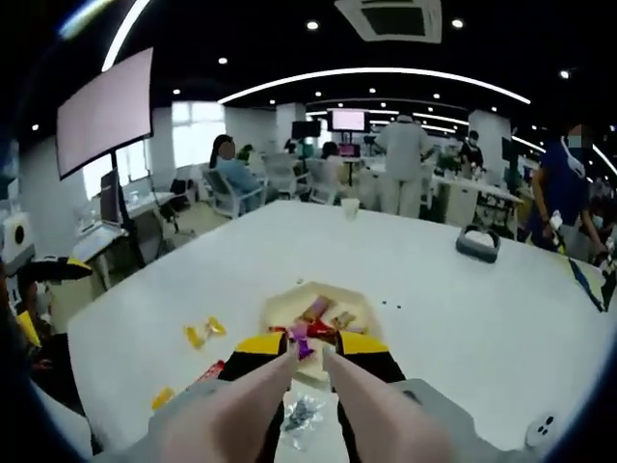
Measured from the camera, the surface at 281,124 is 5.58 metres away.
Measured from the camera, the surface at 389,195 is 2.14 metres away.
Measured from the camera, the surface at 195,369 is 0.24 metres away.
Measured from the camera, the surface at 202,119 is 4.10 metres away.
